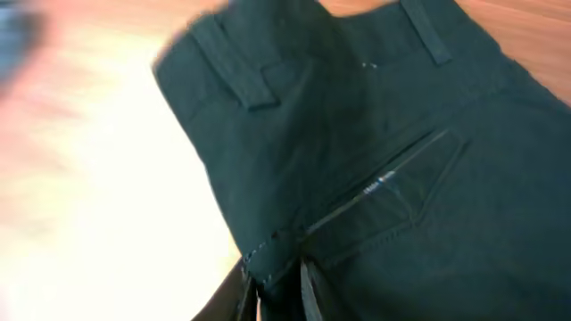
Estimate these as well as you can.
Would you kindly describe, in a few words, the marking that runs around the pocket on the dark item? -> Lines of stitching
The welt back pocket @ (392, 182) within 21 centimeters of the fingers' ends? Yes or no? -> yes
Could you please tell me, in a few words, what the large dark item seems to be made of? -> Woven fabric
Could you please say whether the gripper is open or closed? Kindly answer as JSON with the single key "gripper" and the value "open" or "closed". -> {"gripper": "closed"}
